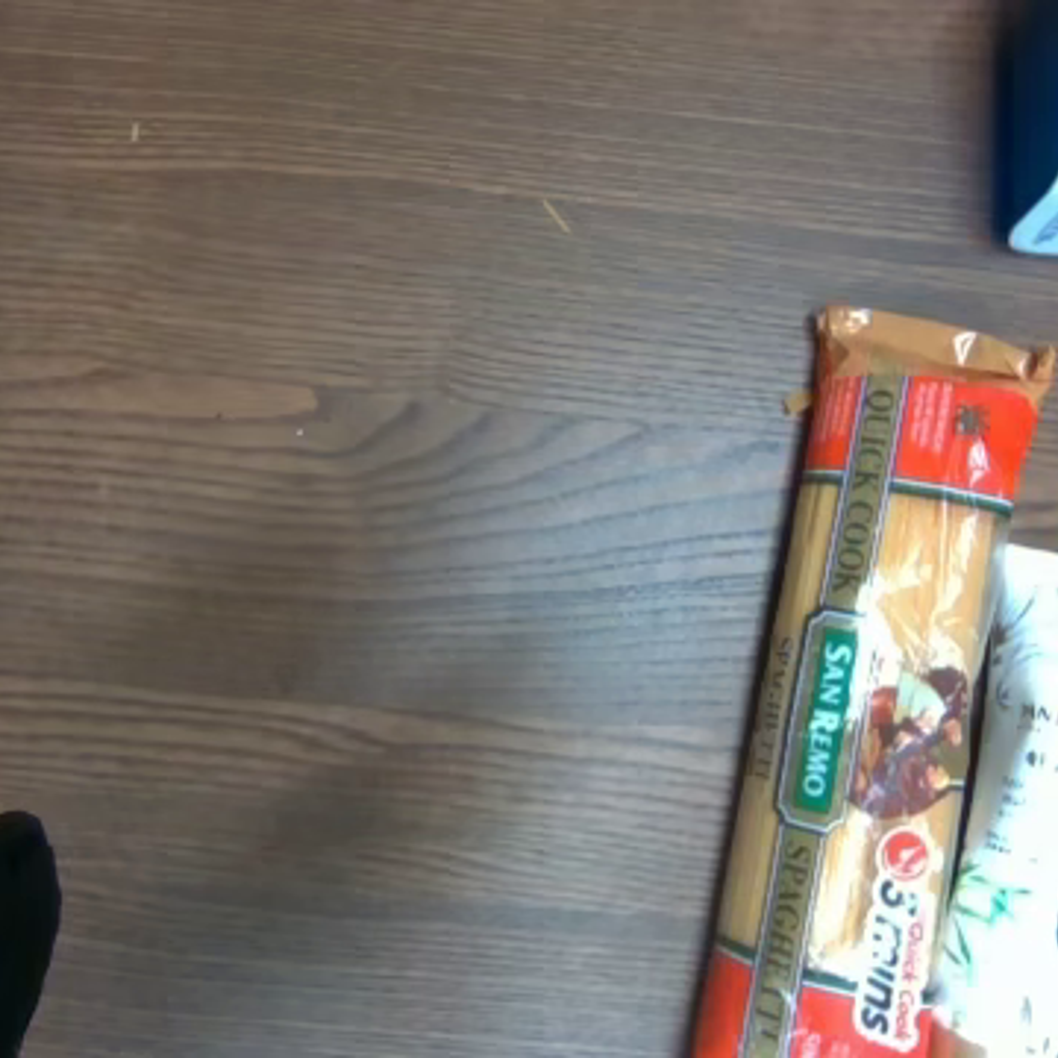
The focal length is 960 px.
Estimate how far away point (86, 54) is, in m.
0.389
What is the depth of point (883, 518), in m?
0.356
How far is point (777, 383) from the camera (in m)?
0.397
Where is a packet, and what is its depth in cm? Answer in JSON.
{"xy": [927, 412], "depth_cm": 35.9}
